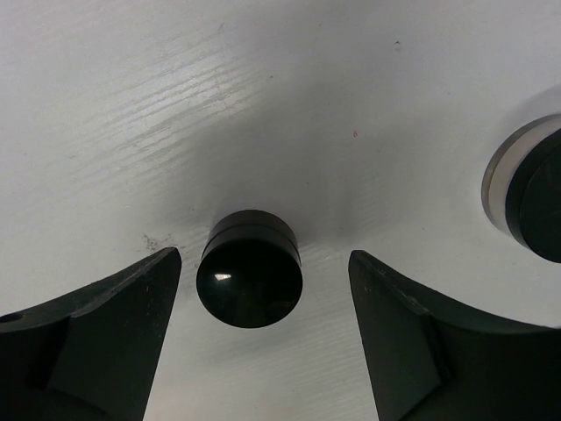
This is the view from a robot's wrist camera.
### Find the distance between the spot at (x=209, y=389) and the small black jar at (x=250, y=280). (Unit: inches) Roughly is fine. Reply in plain English.
As the crow flies, the spot at (x=209, y=389) to the small black jar at (x=250, y=280) is 4 inches.

### For this image, determine the depth of the small black jar at (x=250, y=280). (Unit: inches) Roughly is fine. Reply in plain English.
Relative to the camera, the small black jar at (x=250, y=280) sits at a depth of 5 inches.

### Which of these two is further from the camera: the spot at (x=209, y=389), the spot at (x=325, y=31)? Reply in plain English.
Looking at the spot at (x=209, y=389) and the spot at (x=325, y=31), the one further back is the spot at (x=209, y=389).

### How far is the spot at (x=386, y=402) located from the spot at (x=325, y=31) (inches)? Roughly is fine. Reply in plain English.
The distance of the spot at (x=386, y=402) from the spot at (x=325, y=31) is about 5 inches.

### How far off is the spot at (x=261, y=32) from whoever took this picture (inches)? Roughly is fine. Reply in plain English.
In camera coordinates, the spot at (x=261, y=32) has a depth of 5 inches.

